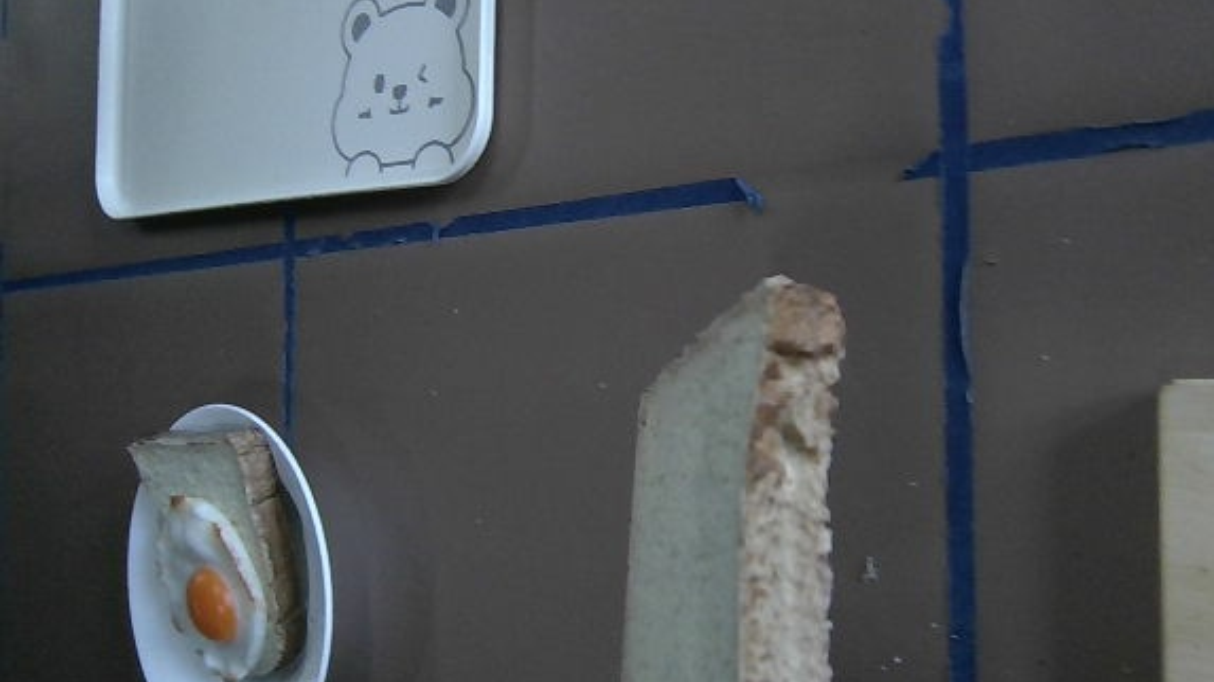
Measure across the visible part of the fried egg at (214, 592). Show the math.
Actual size ≈ 10.7 cm
Edge pixels: (189, 496), (237, 681)
Size in pixels = sqrt((237 - 189)^2 + (681 - 496)^2) = 191 px
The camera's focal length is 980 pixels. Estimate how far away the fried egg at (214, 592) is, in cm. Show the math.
Distance from the camera = focal length * actual size / size in pixels = 980 * 10.7 / 191 = 54.9 cm
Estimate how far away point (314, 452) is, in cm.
55.3
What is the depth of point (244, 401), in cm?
59.3
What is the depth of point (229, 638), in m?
0.537
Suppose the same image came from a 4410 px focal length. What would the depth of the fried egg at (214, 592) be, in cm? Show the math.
Distance from the camera = focal length * actual size / size in pixels = 4410 * 10.7 / 191 = 247.1 cm
